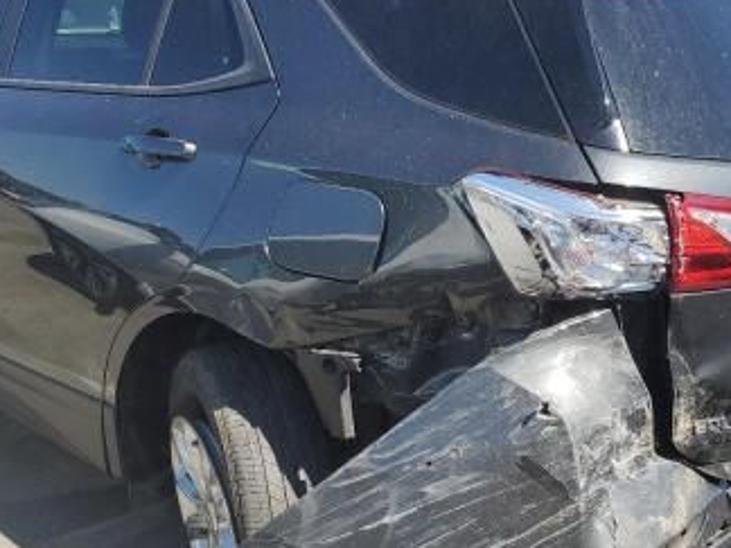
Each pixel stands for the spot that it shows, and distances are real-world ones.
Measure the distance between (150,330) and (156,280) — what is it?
205mm

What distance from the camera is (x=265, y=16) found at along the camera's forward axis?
2921 millimetres

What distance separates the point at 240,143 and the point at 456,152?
66 cm

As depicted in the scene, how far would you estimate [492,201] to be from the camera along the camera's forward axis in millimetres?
2265

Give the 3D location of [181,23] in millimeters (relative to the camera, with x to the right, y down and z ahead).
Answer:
(-468, -636, 3166)

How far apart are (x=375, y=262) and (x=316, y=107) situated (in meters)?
0.45

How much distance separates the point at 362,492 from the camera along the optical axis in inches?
87.9

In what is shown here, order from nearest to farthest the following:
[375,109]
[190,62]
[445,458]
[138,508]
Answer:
1. [445,458]
2. [375,109]
3. [190,62]
4. [138,508]

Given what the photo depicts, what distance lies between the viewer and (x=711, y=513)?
2.27 meters

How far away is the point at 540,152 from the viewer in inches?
90.1

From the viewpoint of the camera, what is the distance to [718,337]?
2.27 m

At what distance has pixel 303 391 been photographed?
2.77m

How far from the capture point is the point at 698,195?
2.24 m

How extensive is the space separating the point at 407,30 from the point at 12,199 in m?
1.44

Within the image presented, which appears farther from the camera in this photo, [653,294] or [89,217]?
[89,217]

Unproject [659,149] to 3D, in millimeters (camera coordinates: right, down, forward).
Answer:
(542, -228, 2269)

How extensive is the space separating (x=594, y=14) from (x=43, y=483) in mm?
2592

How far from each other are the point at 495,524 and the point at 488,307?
1.32ft

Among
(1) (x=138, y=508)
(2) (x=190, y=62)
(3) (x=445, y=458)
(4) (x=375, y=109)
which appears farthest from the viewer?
(1) (x=138, y=508)

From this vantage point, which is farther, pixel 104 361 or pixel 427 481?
pixel 104 361

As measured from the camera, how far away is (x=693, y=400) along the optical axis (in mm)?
2261

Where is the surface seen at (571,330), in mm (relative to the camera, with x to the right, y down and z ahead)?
(368, 101, 2182)

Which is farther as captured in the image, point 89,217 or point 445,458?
point 89,217
